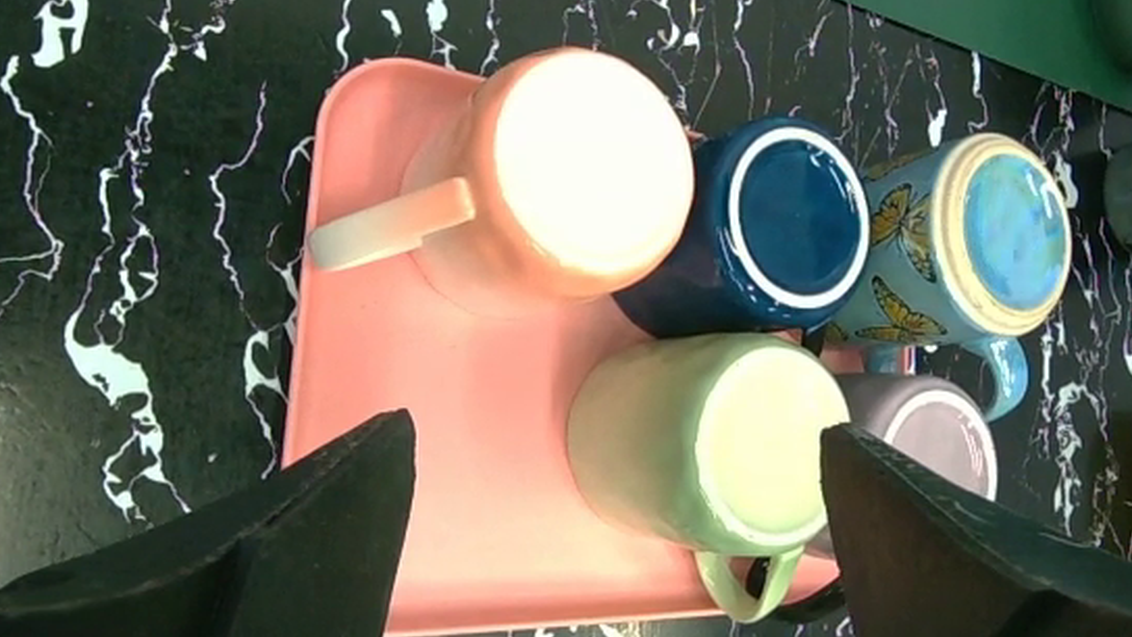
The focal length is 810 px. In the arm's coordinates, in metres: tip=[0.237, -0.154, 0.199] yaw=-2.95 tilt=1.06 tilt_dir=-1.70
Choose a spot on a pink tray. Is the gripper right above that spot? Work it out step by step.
Pink tray: at (508, 552)
Spot straight below the gripper: (386, 426)
Offset right in the image ≈ 0.050 m
Offset up in the image ≈ -0.051 m
Image right, in the arm's axes = (cos(yaw), sin(yaw)) = (cos(-2.95), sin(-2.95)) = (-0.982, -0.190)
Image up, in the arm's axes = (-sin(yaw), cos(yaw)) = (0.190, -0.982)
Move = offset right × image right + offset up × image up = 0.050 × (-0.982, -0.190) + (-0.051) × (0.190, -0.982) = (-0.059, 0.041) m
New position = tip + move = (0.237, -0.154) + (-0.059, 0.041) = (0.178, -0.113) m
Distance to move = √((-0.059)² + 0.041²) = 0.072 m
Lined up (within 0.02 m)? 0.072 ≥ 0.02, so no
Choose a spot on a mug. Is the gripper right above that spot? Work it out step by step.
Mug: at (693, 438)
Spot straight below the gripper: (386, 426)
Offset right in the image ≈ 0.082 m
Offset up in the image ≈ -0.002 m
Image right, in the arm's axes = (cos(yaw), sin(yaw)) = (cos(-2.95), sin(-2.95)) = (-0.982, -0.190)
Image up, in the arm's axes = (-sin(yaw), cos(yaw)) = (0.190, -0.982)
Move = offset right × image right + offset up × image up = 0.082 × (-0.982, -0.190) + (-0.002) × (0.190, -0.982) = (-0.081, -0.014) m
New position = tip + move = (0.237, -0.154) + (-0.081, -0.014) = (0.156, -0.168) m
Distance to move = √((-0.081)² + (-0.014)²) = 0.082 m
Lined up (within 0.02 m)? 0.082 ≥ 0.02, so no
